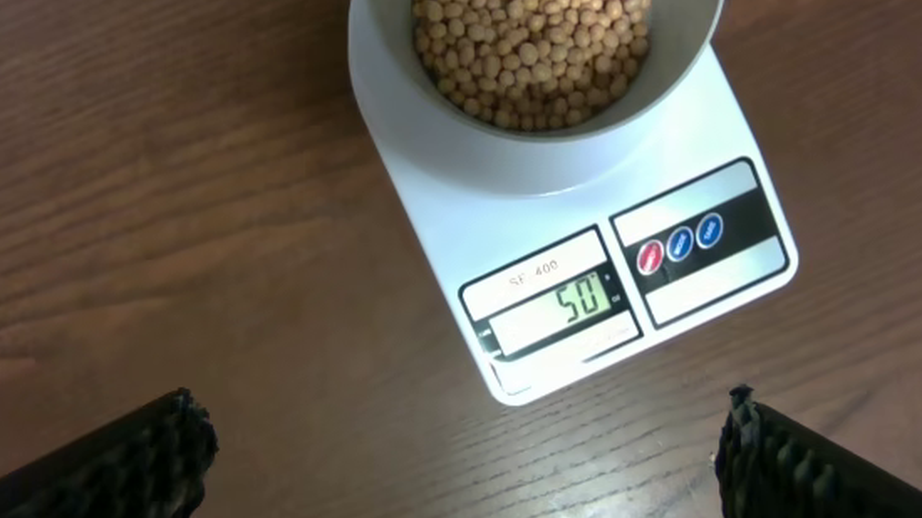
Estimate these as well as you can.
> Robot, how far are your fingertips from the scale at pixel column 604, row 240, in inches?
The scale at pixel column 604, row 240 is 6.3 inches away.
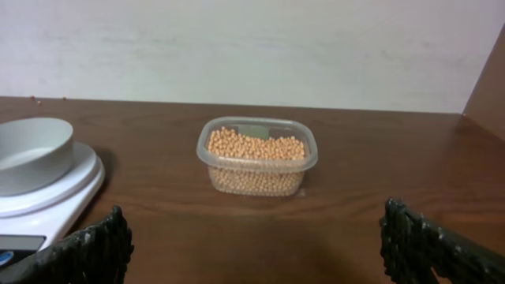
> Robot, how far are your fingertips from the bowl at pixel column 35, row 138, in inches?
The bowl at pixel column 35, row 138 is 15.4 inches away.
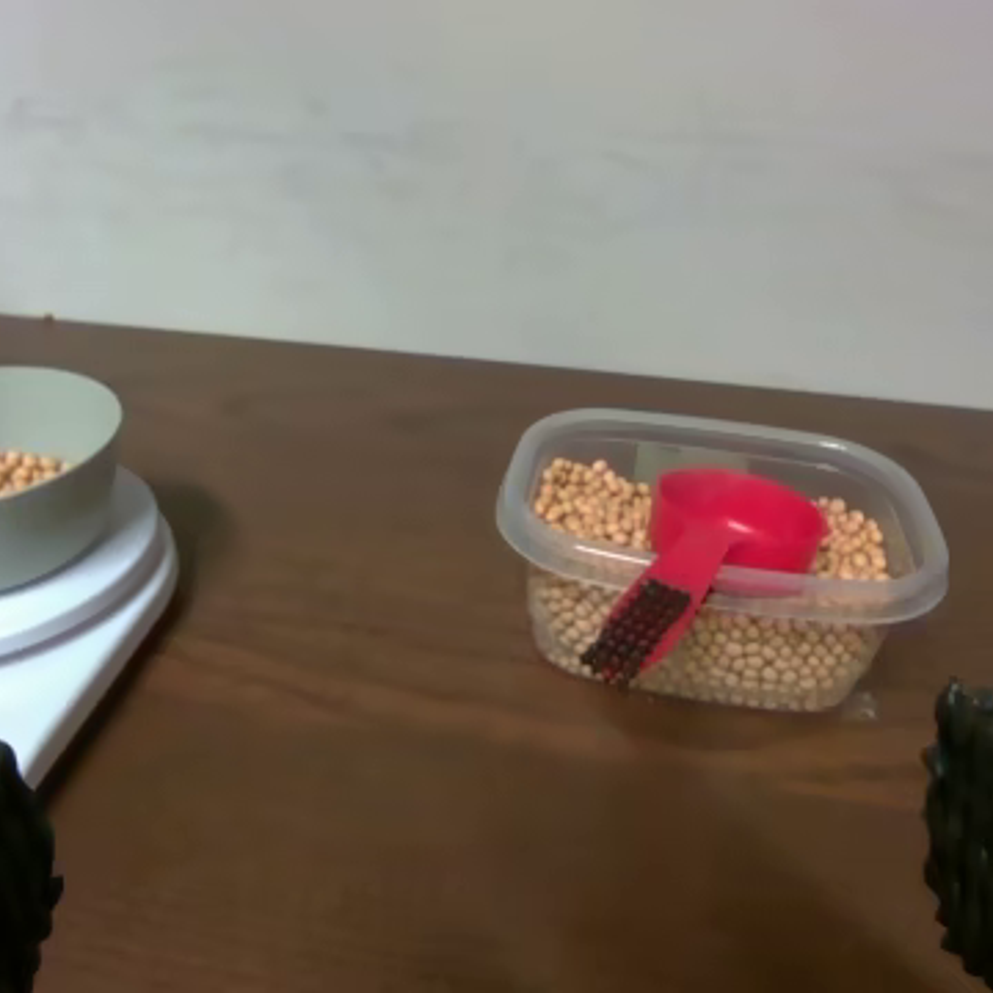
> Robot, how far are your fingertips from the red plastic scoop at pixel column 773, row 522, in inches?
The red plastic scoop at pixel column 773, row 522 is 11.0 inches away.
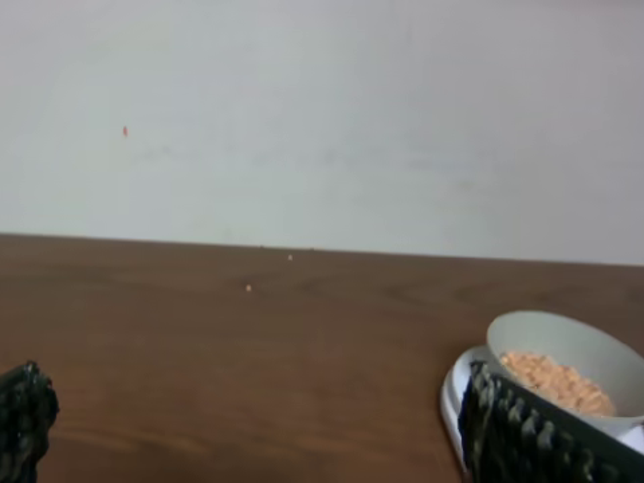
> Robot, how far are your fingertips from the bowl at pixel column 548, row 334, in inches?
The bowl at pixel column 548, row 334 is 15.6 inches away.
